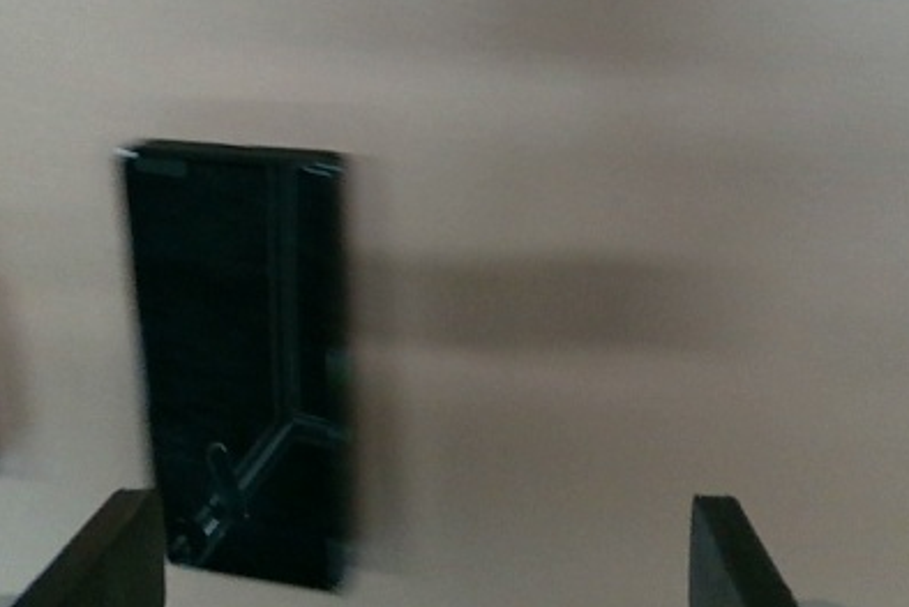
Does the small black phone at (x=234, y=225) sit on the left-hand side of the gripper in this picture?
Yes
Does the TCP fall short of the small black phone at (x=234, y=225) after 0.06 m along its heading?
Yes
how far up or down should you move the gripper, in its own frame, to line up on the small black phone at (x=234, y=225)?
Up by 0.037 m
